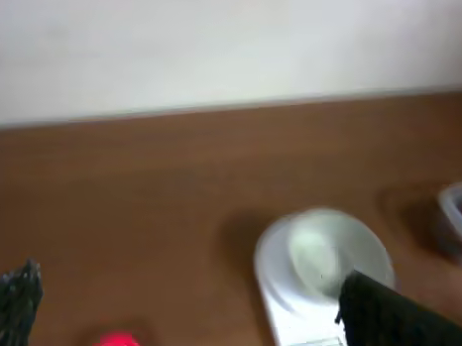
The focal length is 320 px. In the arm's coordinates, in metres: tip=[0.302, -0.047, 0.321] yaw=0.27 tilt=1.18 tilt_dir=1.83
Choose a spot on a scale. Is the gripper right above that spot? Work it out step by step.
Scale: pixel (298, 325)
Where the gripper would land: below the picture
Error right in the picture ≈ 0.140 m
Error up in the picture ≈ 0.084 m
Picture right, in the arm's axes = (cos(yaw), sin(yaw)) = (cos(0.27), sin(0.27)) = (0.964, 0.267)
Picture up, in the arm's axes = (-sin(yaw), cos(yaw)) = (-0.267, 0.964)
Move = error right * picture right + error up * picture up = 0.140 * (0.964, 0.267) + 0.084 * (-0.267, 0.964) = (0.113, 0.118) m
Goal = tip + move = (0.302, -0.047) + (0.113, 0.118) = (0.415, 0.071) m
Distance to move = sqrt(0.113^2 + 0.118^2) = 0.163 m
Lined up (within 0.02 m)? 0.163 >= 0.02, so no
